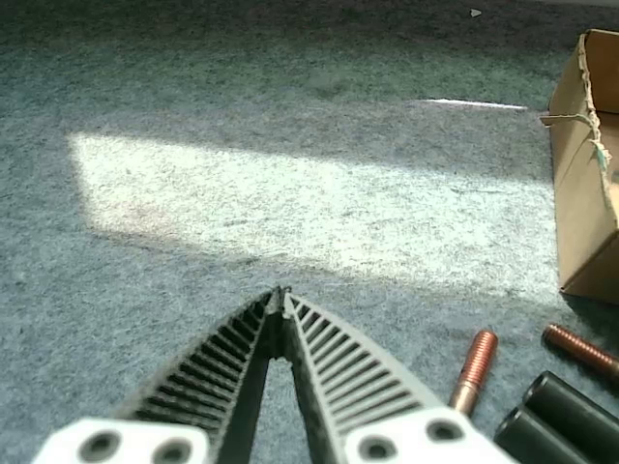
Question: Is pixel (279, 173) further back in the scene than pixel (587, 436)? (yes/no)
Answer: Yes.

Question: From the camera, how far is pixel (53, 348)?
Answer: 7.8 inches.

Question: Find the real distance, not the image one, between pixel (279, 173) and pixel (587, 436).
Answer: 7.6 inches.

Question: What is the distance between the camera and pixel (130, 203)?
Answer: 9.8 inches.

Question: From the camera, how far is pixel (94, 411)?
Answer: 7.1 inches.

